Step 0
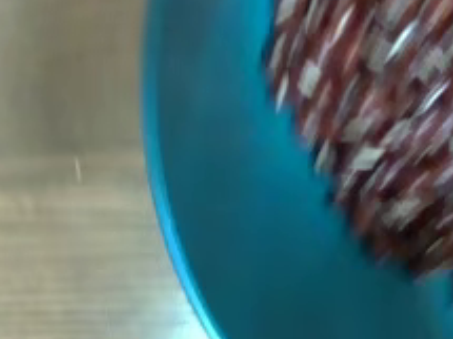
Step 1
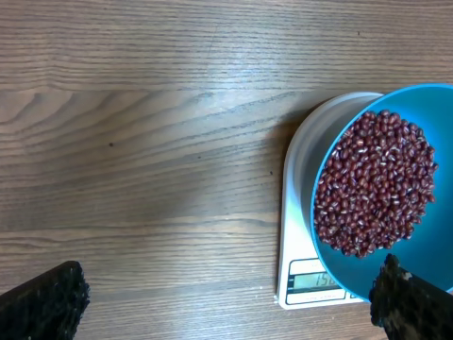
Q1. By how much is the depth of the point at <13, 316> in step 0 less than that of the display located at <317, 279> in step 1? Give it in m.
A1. 0.088 m

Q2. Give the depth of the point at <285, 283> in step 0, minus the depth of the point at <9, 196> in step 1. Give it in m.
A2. -0.149 m

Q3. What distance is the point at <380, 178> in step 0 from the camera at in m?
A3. 0.142 m

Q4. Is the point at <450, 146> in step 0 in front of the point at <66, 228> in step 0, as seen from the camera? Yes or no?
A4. yes

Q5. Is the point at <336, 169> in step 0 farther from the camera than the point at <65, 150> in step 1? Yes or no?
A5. no

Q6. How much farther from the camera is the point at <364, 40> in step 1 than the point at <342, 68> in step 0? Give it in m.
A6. 0.159 m

